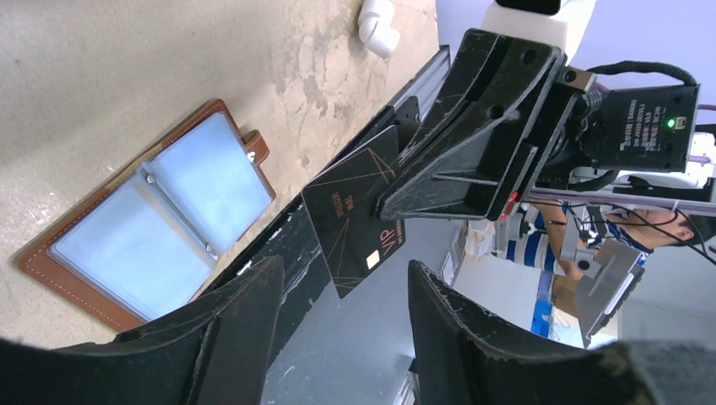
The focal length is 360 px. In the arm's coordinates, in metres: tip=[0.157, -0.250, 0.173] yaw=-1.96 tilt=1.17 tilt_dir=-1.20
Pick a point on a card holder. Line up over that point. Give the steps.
Card holder: pixel (125, 256)
Going straight down, the gripper lands at: (132, 222)
Error right in the image ≈ -0.006 m
Error up in the image ≈ -0.021 m
Image right, in the arm's axes = (cos(yaw), sin(yaw)) = (cos(-1.96), sin(-1.96)) = (-0.379, -0.925)
Image up, in the arm's axes = (-sin(yaw), cos(yaw)) = (0.925, -0.379)
Move = error right × image right + error up × image up = -0.006 × (-0.379, -0.925) + (-0.021) × (0.925, -0.379) = (-0.017, 0.014) m
Target = tip + move = (0.157, -0.250) + (-0.017, 0.014) = (0.140, -0.236) m
Distance to move = √((-0.017)² + 0.014²) = 0.022 m
Lined up before moving (within 0.02 m)? 0.022 ≥ 0.02, so no
